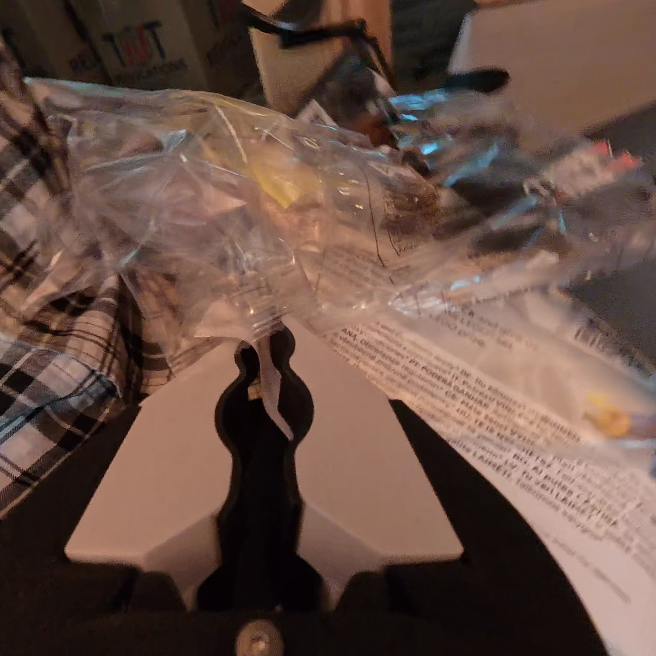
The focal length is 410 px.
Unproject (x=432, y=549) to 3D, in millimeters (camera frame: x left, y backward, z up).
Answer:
(-16, -65, -35)

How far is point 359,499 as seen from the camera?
71 mm

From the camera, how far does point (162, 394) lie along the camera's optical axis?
0.090 meters

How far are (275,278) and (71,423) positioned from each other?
0.490 feet

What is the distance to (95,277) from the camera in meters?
0.238

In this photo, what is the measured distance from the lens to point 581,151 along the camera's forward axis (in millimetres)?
230

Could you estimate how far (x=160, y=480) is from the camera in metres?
0.069

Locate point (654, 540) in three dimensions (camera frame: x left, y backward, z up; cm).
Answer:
(-8.4, -11.9, -5.7)

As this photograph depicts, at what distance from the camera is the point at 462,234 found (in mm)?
152

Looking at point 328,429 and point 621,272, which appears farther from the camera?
point 621,272

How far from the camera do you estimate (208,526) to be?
0.063 meters

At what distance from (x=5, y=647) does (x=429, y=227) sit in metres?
0.152

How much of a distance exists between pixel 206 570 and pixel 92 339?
0.187 meters

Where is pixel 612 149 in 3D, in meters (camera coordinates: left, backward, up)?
(-0.134, -0.232, 0.084)

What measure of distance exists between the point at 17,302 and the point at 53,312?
0.019 metres

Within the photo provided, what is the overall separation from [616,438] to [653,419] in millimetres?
15

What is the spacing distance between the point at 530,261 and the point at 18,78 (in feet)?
1.113

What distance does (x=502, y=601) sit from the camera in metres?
0.059

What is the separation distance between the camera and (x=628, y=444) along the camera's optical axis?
120 mm
